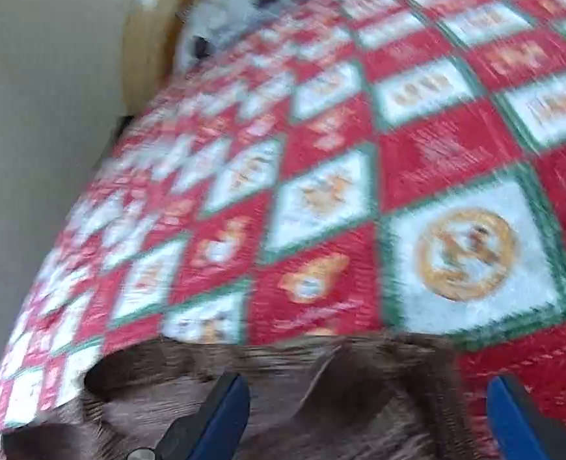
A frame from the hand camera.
The range from the camera to point column 165, row 389 is 253 mm.
Measured point to point, point column 235, row 292 and point column 302, row 451 are 138 mm apart.
Of point column 126, row 77 and point column 542, row 263, the one in front from the camera's view is point column 542, row 263.
The camera's distance to point column 306, row 421 comes out to 159 mm.
